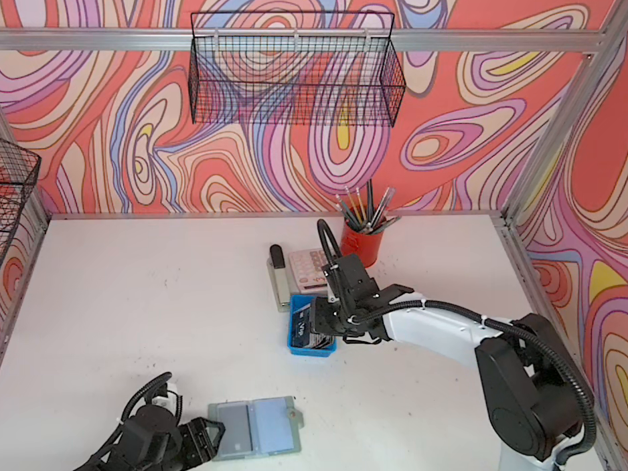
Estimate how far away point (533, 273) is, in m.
1.195
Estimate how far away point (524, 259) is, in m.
1.221
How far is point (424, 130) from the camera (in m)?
1.108
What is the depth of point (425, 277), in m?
1.125
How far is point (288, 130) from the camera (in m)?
1.116
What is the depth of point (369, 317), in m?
0.715
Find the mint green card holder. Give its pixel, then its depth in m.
(259, 427), 0.885 m
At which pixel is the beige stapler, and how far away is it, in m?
(277, 254), 1.093 m
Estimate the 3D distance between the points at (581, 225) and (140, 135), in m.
0.965
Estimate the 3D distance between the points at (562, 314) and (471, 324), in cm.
67.1
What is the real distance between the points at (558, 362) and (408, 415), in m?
0.423
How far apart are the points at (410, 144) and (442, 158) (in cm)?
9.3
